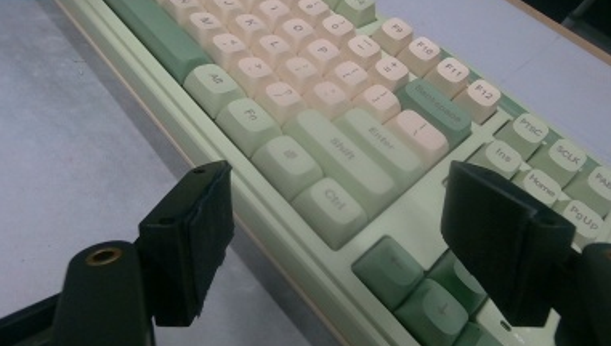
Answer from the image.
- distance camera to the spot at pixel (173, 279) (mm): 68
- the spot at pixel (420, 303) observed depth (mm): 106
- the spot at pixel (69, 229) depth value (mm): 122
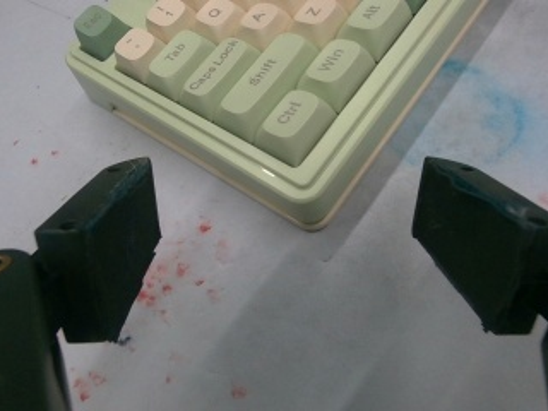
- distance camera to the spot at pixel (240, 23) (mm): 138
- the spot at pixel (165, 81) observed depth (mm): 136
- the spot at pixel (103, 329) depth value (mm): 76
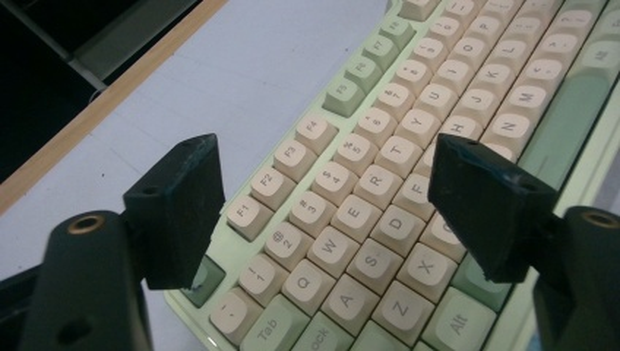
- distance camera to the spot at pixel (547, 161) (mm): 130
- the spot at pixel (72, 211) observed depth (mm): 261
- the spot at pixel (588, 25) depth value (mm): 159
